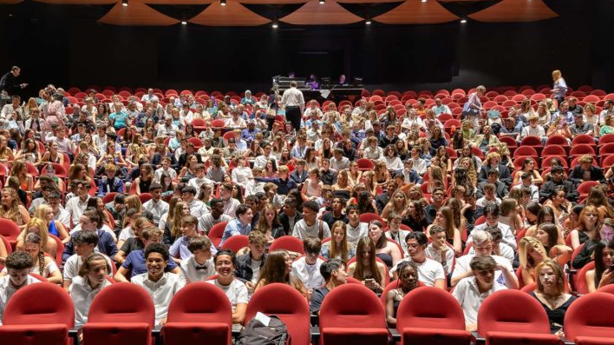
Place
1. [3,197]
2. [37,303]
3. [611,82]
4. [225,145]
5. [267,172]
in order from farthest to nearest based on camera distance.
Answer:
[611,82] → [225,145] → [267,172] → [3,197] → [37,303]

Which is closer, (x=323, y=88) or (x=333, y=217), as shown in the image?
(x=333, y=217)

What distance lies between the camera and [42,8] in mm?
17979

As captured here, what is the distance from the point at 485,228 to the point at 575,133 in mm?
7063

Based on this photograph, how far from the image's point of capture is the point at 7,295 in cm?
442

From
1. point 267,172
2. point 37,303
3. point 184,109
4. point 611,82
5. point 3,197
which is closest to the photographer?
point 37,303

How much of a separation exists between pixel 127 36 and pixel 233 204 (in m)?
13.3

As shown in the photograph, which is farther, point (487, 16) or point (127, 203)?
point (487, 16)

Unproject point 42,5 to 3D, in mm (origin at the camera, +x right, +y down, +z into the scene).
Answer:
(-7543, -4743, 17949)

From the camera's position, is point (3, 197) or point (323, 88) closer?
point (3, 197)

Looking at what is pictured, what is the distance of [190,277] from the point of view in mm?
5356

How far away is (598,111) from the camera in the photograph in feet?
45.5

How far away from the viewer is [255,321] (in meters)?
4.23

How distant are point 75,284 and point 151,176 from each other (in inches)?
169

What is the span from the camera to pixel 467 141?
1180 cm

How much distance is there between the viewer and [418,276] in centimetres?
524

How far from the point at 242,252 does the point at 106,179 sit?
4.12m

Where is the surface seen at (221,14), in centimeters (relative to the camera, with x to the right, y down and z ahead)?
(-255, -470, 1909)

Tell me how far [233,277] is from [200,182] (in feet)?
12.8

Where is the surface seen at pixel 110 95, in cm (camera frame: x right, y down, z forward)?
(-533, -210, 1716)

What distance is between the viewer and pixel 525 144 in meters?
11.8

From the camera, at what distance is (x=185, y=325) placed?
4.08 m

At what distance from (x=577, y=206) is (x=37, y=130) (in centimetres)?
925
